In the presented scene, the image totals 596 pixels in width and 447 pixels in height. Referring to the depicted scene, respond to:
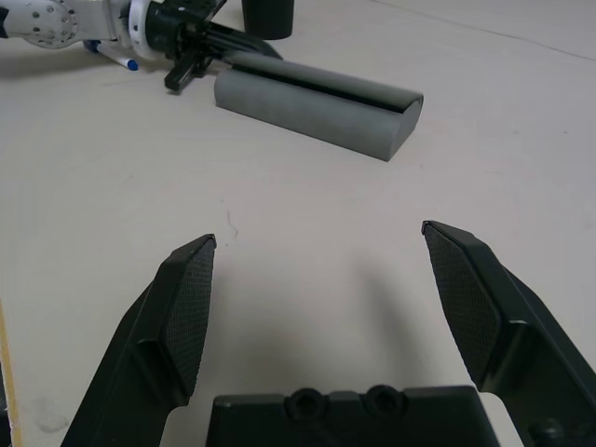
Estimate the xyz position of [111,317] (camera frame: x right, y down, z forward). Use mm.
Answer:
(-80, 42, 159)

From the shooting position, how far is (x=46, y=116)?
0.909 feet

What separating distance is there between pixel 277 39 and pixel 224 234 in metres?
0.330

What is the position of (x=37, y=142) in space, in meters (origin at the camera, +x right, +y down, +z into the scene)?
(-0.177, -0.055, 0.250)

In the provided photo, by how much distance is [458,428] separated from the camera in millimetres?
58

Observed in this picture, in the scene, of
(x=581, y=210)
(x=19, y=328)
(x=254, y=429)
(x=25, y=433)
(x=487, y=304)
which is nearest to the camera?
(x=254, y=429)

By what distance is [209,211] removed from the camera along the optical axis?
0.211 m

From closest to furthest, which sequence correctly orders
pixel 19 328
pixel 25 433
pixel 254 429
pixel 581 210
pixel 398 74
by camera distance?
pixel 254 429 < pixel 25 433 < pixel 19 328 < pixel 581 210 < pixel 398 74

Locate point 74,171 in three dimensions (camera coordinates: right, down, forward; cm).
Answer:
(-13.8, -3.2, 22.9)

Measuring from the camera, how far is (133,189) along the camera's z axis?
0.725 feet

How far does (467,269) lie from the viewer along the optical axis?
9.6cm

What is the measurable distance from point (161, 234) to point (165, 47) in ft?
0.705

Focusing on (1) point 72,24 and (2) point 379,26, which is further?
(2) point 379,26

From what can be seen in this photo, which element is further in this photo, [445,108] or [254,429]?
[445,108]

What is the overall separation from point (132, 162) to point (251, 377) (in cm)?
16.6

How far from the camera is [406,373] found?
151 mm

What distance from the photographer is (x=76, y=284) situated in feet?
0.556

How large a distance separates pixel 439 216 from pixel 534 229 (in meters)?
0.060

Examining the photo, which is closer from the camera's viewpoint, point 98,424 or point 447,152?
point 98,424

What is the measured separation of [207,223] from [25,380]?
0.343 feet

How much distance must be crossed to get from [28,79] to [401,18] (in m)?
0.478

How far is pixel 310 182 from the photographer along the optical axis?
0.782 ft

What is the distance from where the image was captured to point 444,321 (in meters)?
0.171
